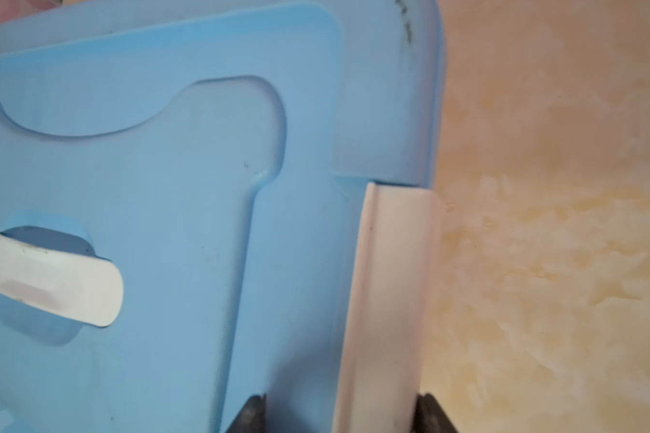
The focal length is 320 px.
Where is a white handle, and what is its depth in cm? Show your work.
Pixel: (71, 285)
Opposite edges: (42, 309), (57, 250)
Apparent size = sqrt((57 - 42)**2 + (309 - 250)**2) = 61 px
Physical size ~ 2.6 cm
Depth = focal length * physical size / apparent size = 320 * 2.6 / 61 = 13.6 cm
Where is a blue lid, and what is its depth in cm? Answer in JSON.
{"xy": [164, 133], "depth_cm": 12.4}
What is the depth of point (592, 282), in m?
0.212
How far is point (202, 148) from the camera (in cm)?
11.6
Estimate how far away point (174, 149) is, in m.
0.122
